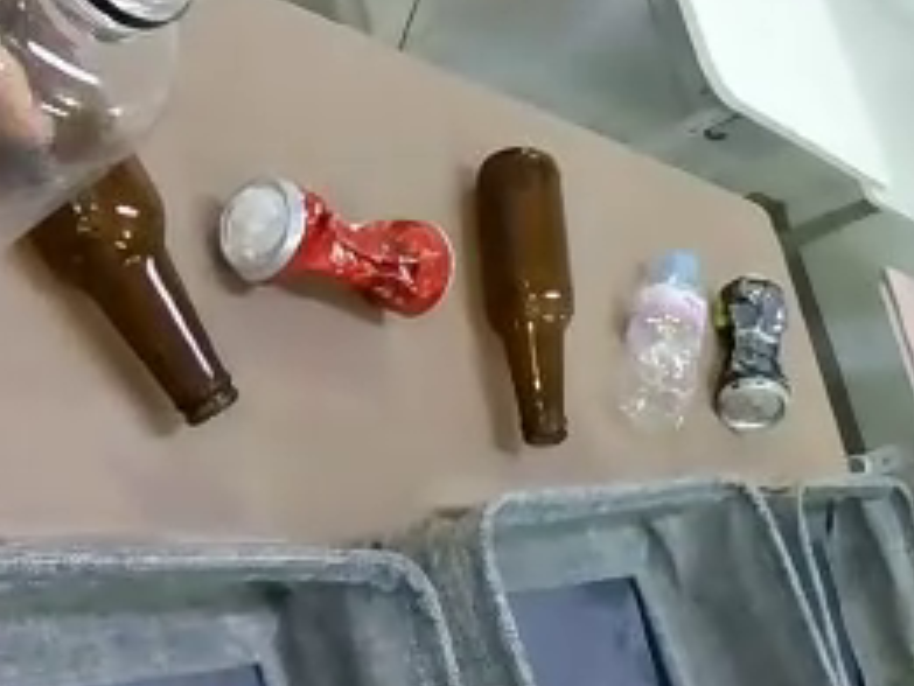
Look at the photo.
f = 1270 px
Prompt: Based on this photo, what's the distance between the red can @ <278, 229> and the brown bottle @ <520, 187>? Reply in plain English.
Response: The red can @ <278, 229> and the brown bottle @ <520, 187> sit about 23 centimeters from each other.

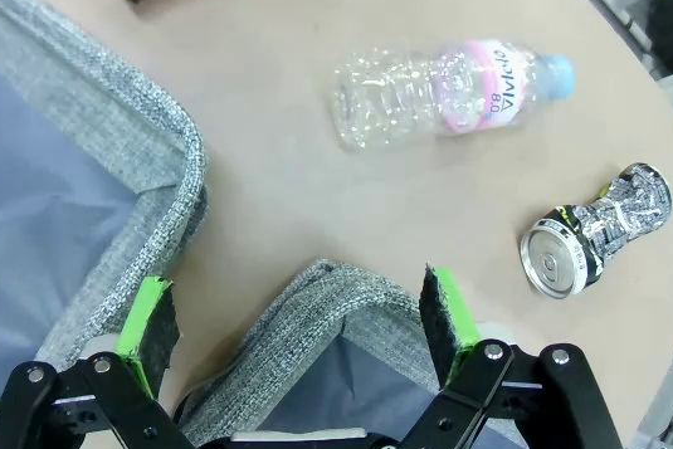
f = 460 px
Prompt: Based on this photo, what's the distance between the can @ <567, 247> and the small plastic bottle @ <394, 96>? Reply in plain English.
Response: The can @ <567, 247> and the small plastic bottle @ <394, 96> sit about 15 centimeters from each other.

